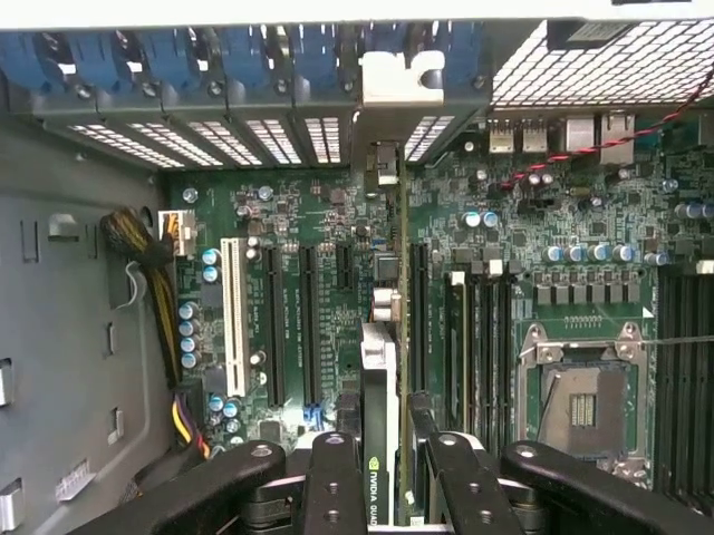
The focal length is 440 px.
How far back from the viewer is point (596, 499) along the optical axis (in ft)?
0.27

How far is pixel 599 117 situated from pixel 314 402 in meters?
0.21

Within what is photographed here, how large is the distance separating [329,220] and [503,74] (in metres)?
0.12

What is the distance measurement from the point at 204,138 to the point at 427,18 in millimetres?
109

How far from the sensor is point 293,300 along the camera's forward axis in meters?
0.25

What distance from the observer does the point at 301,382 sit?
25.2 cm

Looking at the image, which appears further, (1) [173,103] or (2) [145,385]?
(2) [145,385]

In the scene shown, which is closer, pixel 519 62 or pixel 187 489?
pixel 187 489

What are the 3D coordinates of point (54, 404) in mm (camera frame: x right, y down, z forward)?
(-108, 47, 156)

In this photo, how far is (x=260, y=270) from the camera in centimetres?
24.7

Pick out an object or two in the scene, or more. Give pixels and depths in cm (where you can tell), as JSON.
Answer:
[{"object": "motherboard", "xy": [324, 223], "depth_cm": 24.7}, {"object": "gpu", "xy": [379, 468]}]

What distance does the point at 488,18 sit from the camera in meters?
0.10

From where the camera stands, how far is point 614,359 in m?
0.25

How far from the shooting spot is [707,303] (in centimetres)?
25.1

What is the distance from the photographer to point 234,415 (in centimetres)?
24.5

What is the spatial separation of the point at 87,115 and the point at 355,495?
13.8 centimetres

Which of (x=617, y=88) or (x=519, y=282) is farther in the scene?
(x=519, y=282)

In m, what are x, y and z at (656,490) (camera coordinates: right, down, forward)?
(0.179, 0.130, 0.258)
